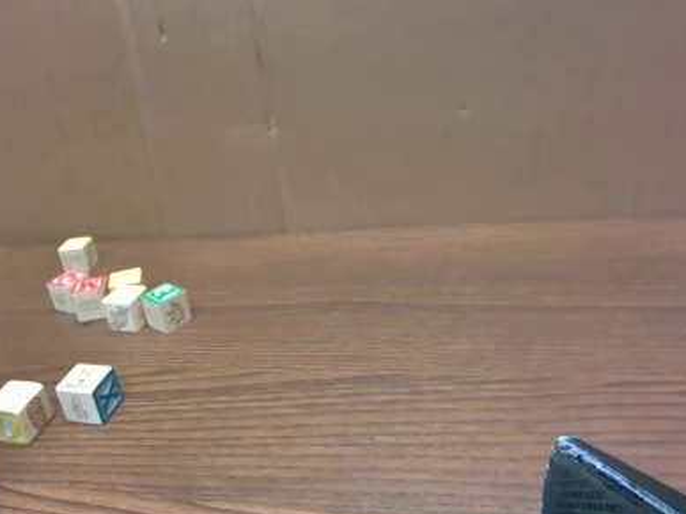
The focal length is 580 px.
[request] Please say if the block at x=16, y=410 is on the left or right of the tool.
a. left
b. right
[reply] a
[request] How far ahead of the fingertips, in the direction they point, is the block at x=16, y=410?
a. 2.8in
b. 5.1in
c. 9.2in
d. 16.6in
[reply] c
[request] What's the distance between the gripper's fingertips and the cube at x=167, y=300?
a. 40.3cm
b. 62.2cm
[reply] a
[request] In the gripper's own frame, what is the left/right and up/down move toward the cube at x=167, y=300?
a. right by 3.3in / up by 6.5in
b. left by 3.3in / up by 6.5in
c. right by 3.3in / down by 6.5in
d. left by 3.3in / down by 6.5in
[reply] d
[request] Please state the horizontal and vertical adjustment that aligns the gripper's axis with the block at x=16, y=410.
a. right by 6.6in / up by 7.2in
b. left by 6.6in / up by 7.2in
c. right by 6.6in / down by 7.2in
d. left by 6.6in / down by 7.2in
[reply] d
